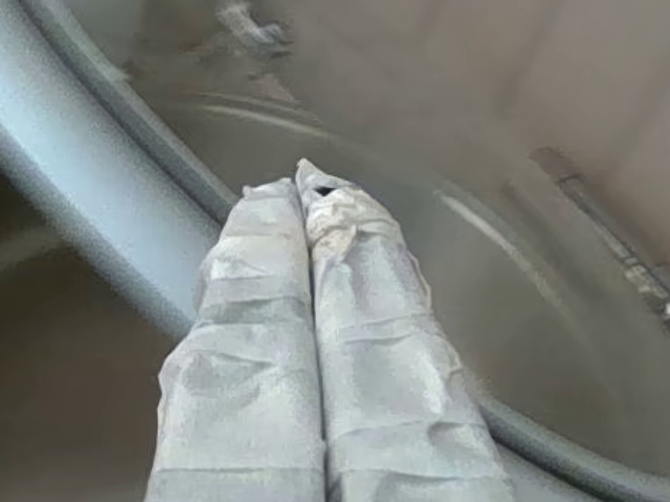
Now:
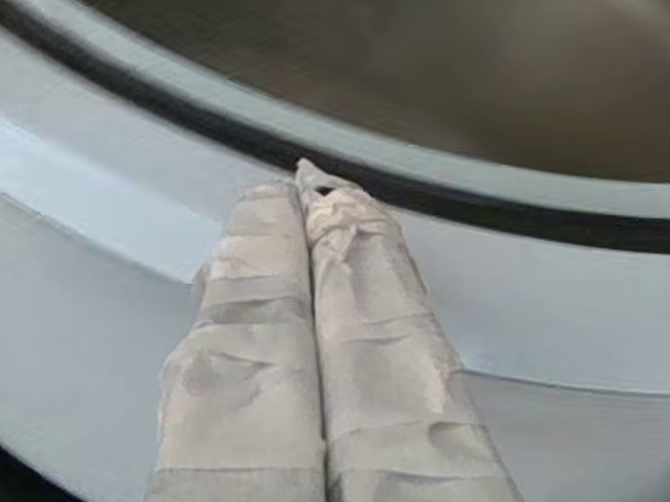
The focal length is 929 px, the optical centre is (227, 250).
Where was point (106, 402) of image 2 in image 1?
out of view
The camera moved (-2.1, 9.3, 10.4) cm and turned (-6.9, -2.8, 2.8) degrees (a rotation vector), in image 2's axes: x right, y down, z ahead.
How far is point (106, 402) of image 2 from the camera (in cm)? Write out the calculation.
Match in image 1: out of view, so can't triangulate
Depth by eye ~ 18.3 cm
